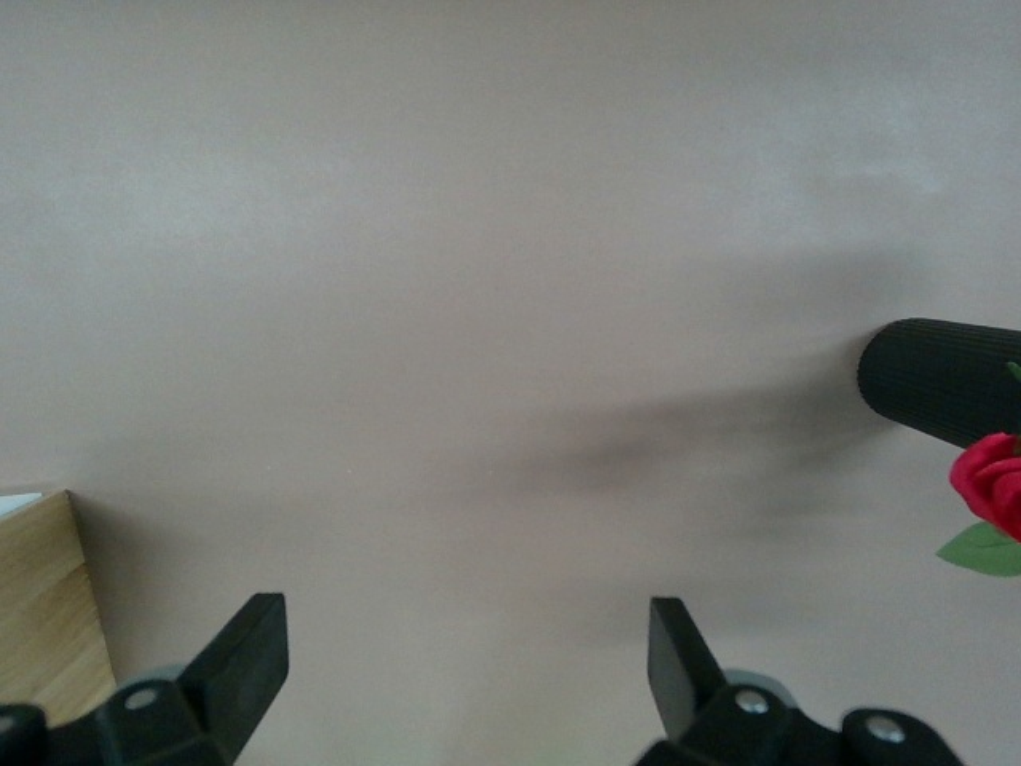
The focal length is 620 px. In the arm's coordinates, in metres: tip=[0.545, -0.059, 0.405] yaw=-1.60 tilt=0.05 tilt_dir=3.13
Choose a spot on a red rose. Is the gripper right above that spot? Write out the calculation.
Red rose: at (986, 471)
Going straight down, the gripper lands at: (498, 378)
Gap right in the image: about 0.211 m
Gap up in the image: about 0.007 m (measured parallel to the ground, though from here the point appears below the landing spot)
Image right, in the arm's axes = (cos(yaw), sin(yaw)) = (cos(-1.60), sin(-1.60)) = (-0.029, -1.000)
Image up, in the arm's axes = (-sin(yaw), cos(yaw)) = (1.000, -0.029)
Move = gap right * image right + gap up * image up = 0.211 * (-0.029, -1.000) + 0.007 * (1.000, -0.029) = (0.001, -0.211) m
Target = tip + move = (0.545, -0.059) + (0.001, -0.211) = (0.546, -0.270) m
Distance to move = sqrt(0.001^2 + (-0.211)^2) = 0.211 m
Lined up (within 0.02 m)? 0.211 >= 0.02, so no
